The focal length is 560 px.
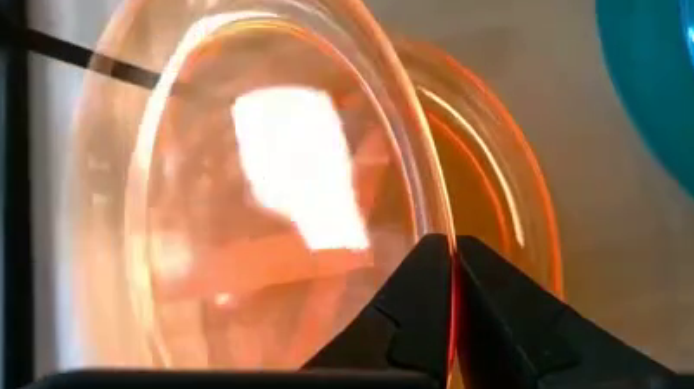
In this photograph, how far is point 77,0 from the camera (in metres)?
0.43

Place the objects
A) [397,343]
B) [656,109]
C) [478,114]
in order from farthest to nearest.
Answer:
[478,114] → [656,109] → [397,343]

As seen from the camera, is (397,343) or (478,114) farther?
(478,114)

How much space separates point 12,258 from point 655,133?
40.3cm

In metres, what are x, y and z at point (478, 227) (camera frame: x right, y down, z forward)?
(0.036, 0.009, 0.151)

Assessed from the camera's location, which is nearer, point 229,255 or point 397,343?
point 397,343

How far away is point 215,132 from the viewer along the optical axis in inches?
6.62

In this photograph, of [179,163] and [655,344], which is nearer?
[655,344]

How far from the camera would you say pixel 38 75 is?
1.455 ft

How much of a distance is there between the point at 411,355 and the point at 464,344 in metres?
0.03

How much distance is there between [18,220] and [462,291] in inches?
15.83

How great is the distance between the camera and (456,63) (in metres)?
0.17

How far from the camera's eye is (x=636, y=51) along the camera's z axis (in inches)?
5.14

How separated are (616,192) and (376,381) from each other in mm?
123

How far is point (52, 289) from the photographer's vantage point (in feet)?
1.25

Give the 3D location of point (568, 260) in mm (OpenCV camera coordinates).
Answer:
(58, 17, 143)

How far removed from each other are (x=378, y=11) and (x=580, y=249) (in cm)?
10.6

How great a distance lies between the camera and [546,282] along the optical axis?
143mm

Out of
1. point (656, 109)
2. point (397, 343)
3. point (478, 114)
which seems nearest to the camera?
point (397, 343)

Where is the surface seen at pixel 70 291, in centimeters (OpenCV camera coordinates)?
(-17.1, 6.0, 37.1)

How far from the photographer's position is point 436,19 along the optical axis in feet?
0.58

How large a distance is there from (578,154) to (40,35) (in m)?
0.19

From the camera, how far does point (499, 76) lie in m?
0.16
